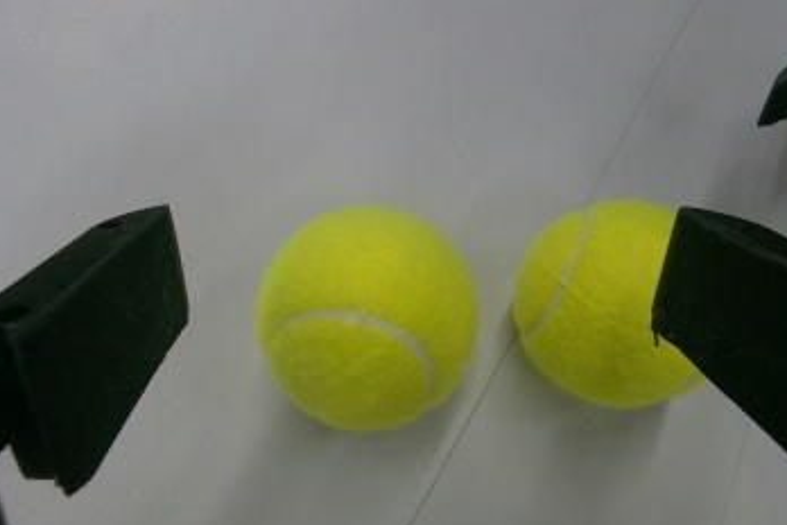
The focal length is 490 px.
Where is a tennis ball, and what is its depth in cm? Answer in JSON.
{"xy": [367, 306], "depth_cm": 12.0}
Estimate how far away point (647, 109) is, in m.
0.25
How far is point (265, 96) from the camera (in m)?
0.22
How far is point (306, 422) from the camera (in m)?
0.17
